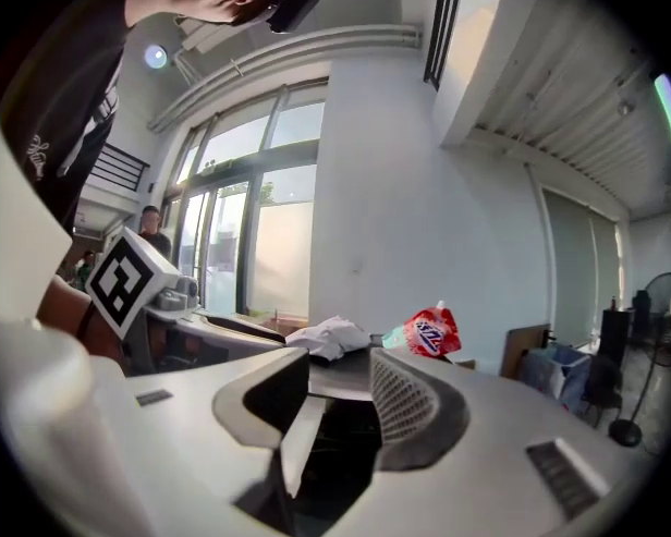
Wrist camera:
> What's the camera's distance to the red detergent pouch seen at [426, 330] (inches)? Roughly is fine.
~20 in.
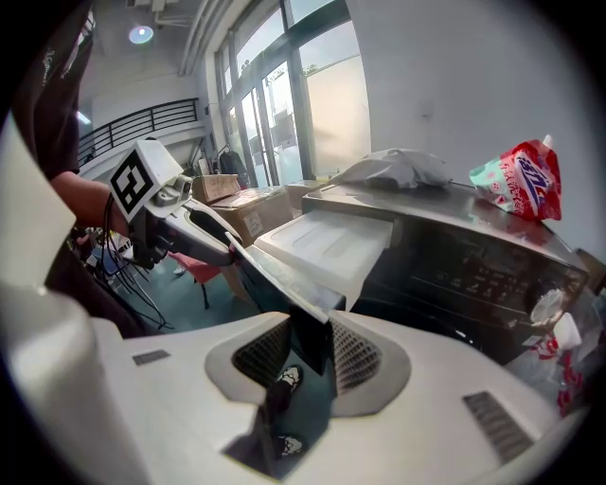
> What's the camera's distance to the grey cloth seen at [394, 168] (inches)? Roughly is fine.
~11 in.
